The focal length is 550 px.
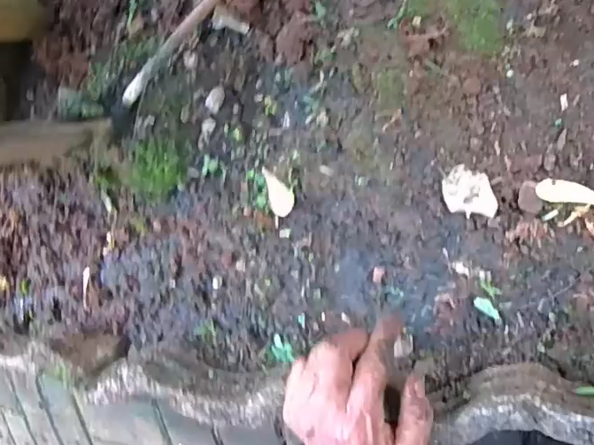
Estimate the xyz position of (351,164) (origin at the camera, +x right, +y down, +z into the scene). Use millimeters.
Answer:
(40, -42, 396)

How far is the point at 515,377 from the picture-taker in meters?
0.34

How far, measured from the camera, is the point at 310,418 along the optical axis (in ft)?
1.11

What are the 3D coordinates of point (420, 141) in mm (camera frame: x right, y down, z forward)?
(85, -57, 370)

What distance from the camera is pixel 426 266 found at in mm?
403

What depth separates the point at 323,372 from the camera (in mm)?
331

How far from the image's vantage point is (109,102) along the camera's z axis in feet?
1.31

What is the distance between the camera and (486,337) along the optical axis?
0.38m

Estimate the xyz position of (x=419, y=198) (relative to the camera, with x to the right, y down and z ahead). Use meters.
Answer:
(0.088, -0.017, 0.384)

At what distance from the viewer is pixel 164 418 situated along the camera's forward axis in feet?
2.60

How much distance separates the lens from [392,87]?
1.182 ft

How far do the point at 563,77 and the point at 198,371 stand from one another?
14.39 inches

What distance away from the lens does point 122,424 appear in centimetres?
85.1

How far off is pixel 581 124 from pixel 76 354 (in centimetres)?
49.2
